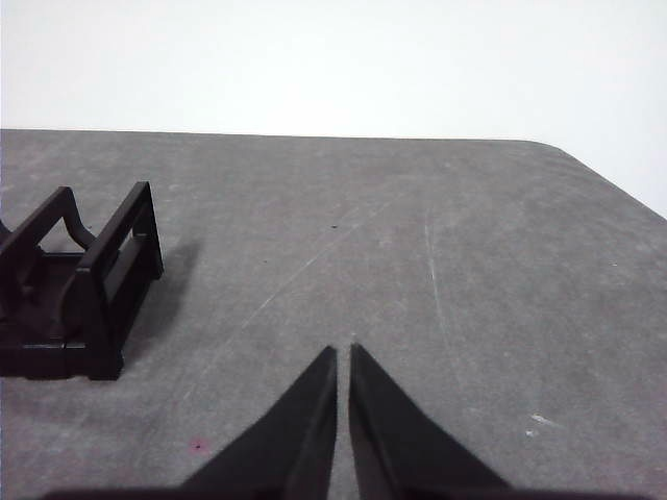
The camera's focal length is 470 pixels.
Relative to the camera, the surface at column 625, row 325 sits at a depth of 35 cm.
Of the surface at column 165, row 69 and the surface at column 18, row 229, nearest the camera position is the surface at column 18, row 229.
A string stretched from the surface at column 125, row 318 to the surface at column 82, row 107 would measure 49 cm.
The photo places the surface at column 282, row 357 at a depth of 30 cm.
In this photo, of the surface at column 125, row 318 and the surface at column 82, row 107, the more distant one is the surface at column 82, row 107.
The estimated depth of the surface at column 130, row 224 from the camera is 30 cm.
